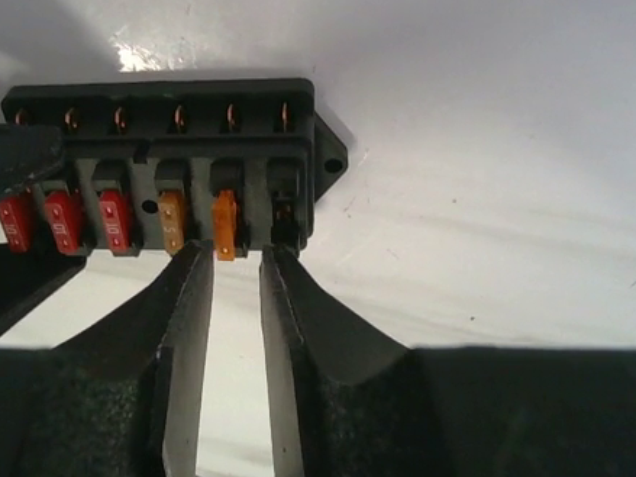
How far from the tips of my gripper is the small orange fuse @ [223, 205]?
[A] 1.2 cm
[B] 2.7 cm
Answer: A
